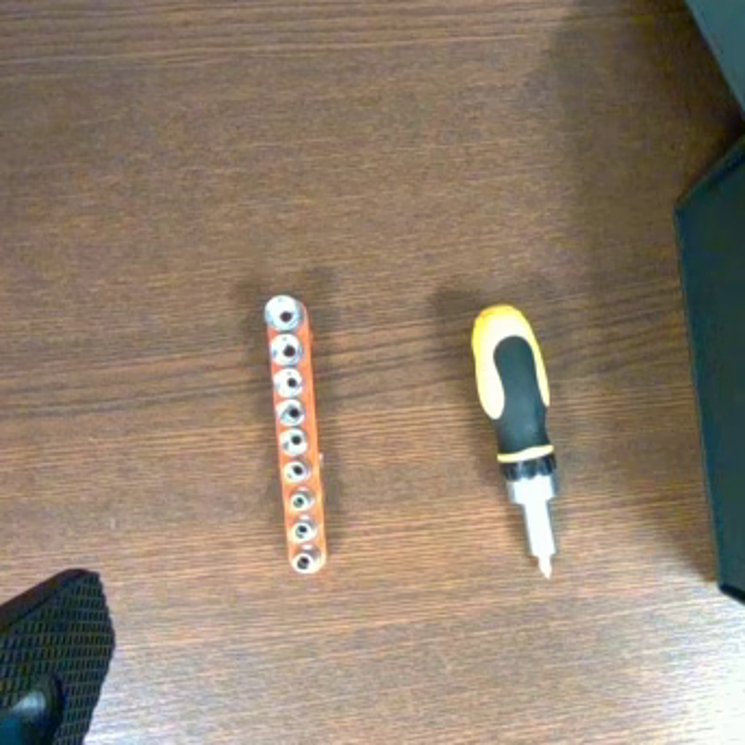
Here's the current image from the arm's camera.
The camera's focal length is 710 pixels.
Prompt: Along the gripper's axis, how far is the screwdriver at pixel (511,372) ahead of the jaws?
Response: 0.193 m

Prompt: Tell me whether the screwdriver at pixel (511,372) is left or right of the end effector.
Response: Right

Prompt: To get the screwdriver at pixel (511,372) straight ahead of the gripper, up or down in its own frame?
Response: Down

